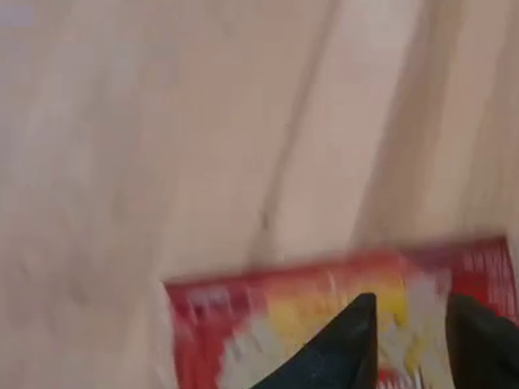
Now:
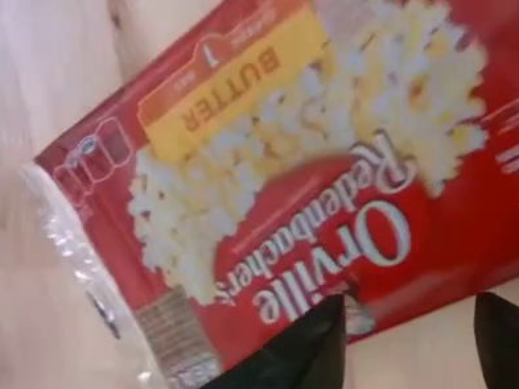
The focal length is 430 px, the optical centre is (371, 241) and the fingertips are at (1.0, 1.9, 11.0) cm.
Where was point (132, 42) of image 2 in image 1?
[270, 241]
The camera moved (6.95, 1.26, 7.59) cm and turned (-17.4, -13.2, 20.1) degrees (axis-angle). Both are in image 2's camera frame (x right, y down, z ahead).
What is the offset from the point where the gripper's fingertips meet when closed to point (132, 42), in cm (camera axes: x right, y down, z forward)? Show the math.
Same point in image 1: (270, 241)
Lens distortion: small
Corrected for the turn = (270, 241) rotated by (17.4, 13.2, -20.1) degrees = (351, 129)
Shift in x = 351 - 132 = 219 px
Pixels from centre = 351 - 371 = -20 px
Depth = (focal length × move right - pixels from centre × move ahead) / shift = (430 × 6.95 - (-20) × 7.59) / 219 = (2988.5 - (-151.8)) / 219 = 3140.3 / 219 = 14.3 cm
Right of the camera ≈ -8.1 cm
Down from the camera ≈ -6.7 cm
From the fingertips = (right, down, depth) - fingertips = (-8.1, -6.7, 14.3) - (1.0, 1.9, 11.0) = (-9.1, -8.6, 3.3) cm
If I closed now, would that point be between the fingertips? no
